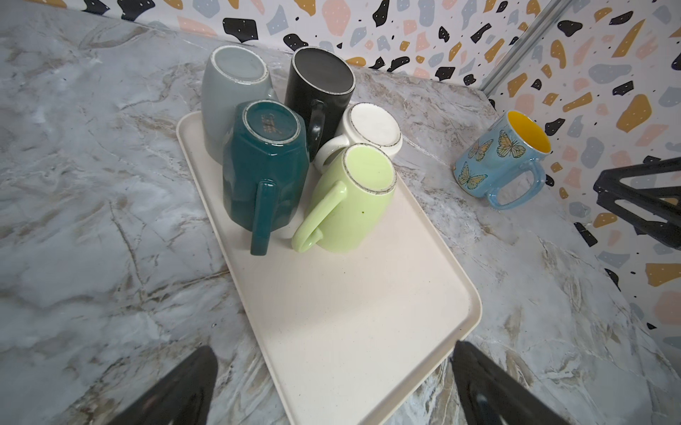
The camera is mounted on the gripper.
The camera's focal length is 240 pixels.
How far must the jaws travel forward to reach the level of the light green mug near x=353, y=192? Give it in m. Around 0.138 m.
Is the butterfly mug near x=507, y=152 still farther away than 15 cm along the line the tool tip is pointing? Yes.
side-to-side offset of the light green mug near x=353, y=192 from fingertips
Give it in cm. Right by 1.5 cm.
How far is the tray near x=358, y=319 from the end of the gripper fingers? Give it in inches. Around 6.9 in.
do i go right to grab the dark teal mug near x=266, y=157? No.
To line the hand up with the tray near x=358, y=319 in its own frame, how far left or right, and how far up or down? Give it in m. Right by 0.023 m; down by 0.119 m.
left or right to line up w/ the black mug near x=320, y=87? Left.
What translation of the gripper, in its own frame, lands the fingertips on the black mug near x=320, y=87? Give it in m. Left by 0.017 m; up by 0.093 m; forward by 0.231 m.
